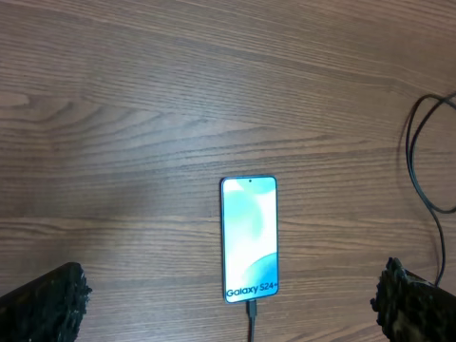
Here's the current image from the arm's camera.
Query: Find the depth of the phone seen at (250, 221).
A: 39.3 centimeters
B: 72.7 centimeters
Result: A: 39.3 centimeters
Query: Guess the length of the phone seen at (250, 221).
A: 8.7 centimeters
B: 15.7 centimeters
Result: B: 15.7 centimeters
